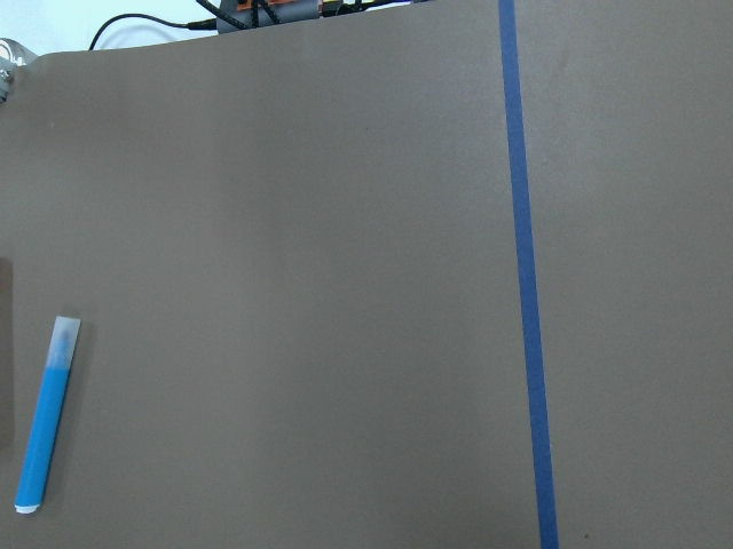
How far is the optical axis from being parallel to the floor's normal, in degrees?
12
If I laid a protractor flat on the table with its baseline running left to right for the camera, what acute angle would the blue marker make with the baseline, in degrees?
82
